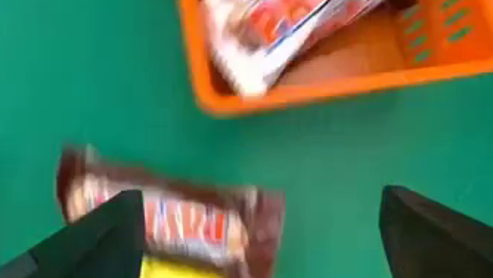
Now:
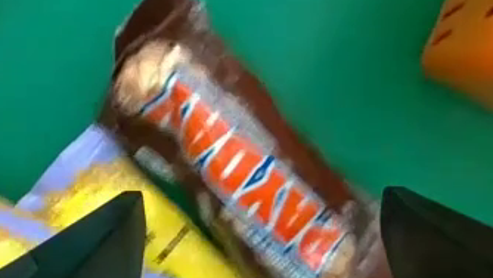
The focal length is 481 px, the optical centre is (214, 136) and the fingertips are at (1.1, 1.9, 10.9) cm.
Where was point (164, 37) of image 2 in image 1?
[79, 175]
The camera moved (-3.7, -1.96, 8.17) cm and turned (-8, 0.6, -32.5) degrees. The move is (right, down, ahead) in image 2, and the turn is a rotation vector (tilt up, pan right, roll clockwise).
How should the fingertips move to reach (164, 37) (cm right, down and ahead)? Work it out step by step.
In image 1: (79, 175)
Lens distortion: small
Corrected for the turn = (79, 175) rotated by (8, -0.6, 32.5) degrees = (91, 30)
Disparity in x = 91 - 164 = -73 px
Pixels from centre = 91 - 214 = -123 px
Depth = (focal length * move right - pixels from centre * move ahead) / disparity = (481 * (-3.7) - (-123) * 8.17) / (-73) = (-1779.7 - (-1004.91)) / (-73) = -774.79 / (-73) = 10.6 cm
Right of the camera = (x - centre x) * depth / focal length = (164 - 214) * 10.6 / 481 = -1.1 cm
Down from the camera = (y - centre y) * depth / focal length = (37 - 136) * 10.6 / 481 = -2.2 cm
Offset = (right, down, depth) - fingertips = (-1.1, -2.2, 10.6) - (1.1, 1.9, 10.9) = (-2.2, -4.1, -0.3) cm
Between the fingers? no
